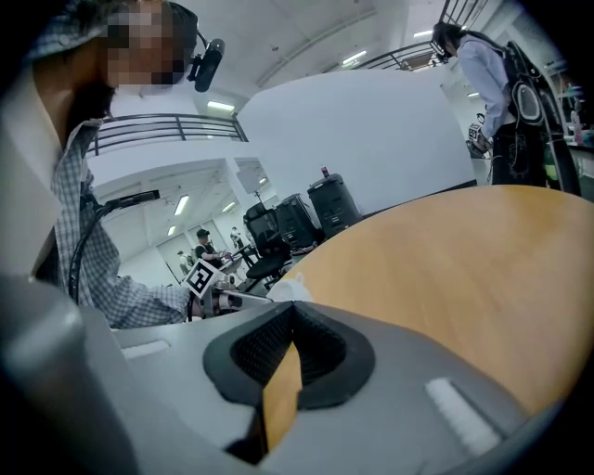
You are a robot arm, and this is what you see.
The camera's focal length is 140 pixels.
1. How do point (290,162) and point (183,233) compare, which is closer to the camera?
Should be point (290,162).
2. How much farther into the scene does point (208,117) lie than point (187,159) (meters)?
Around 0.46 m deeper.
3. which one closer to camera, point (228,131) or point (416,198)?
Point (416,198).
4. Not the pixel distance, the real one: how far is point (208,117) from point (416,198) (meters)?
Close to 4.01 m.
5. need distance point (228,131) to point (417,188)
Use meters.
Somewhere around 3.66 m.
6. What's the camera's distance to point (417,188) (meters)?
Somewhere near 1.74 m.
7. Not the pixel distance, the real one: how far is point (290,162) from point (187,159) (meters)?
I'd say 1.67 m.
